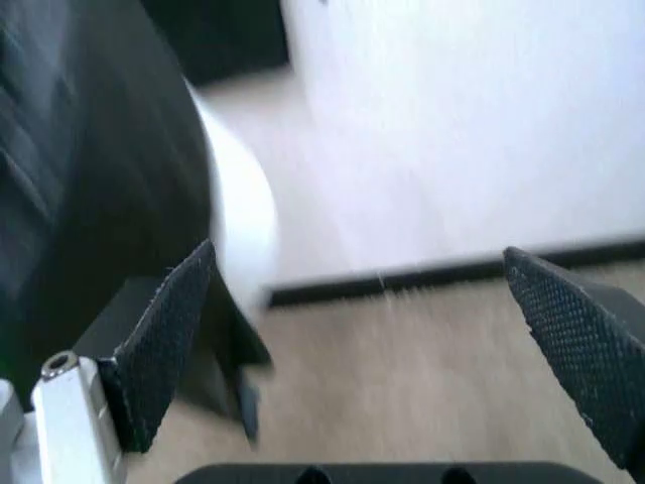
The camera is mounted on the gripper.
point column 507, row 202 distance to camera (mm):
597
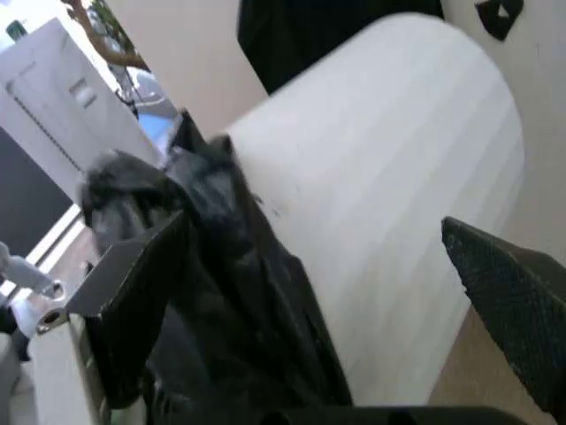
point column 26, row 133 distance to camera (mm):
1119
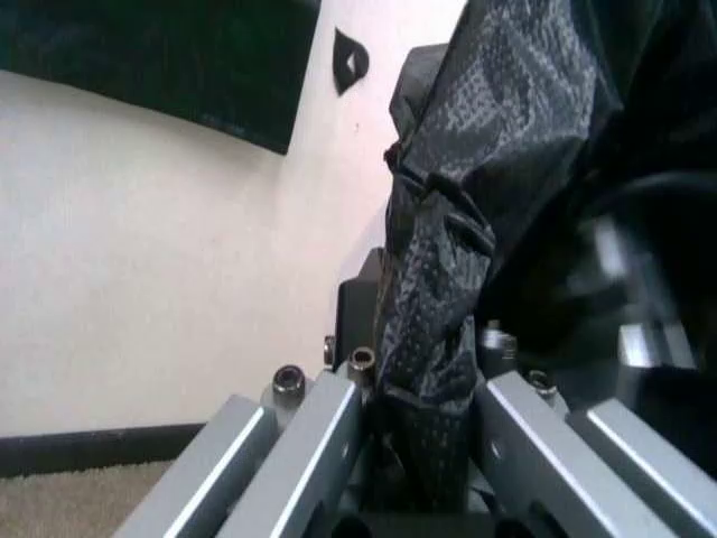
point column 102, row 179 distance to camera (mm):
363
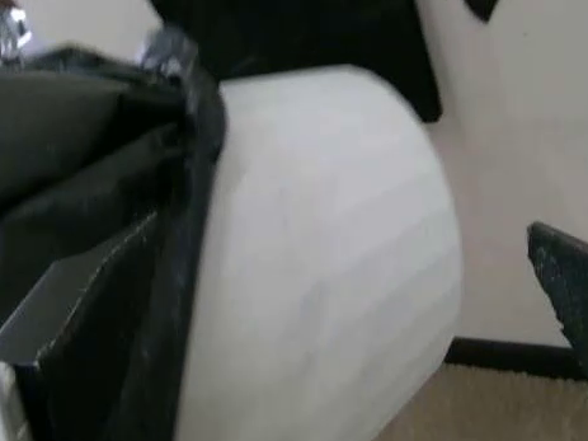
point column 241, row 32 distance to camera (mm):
505
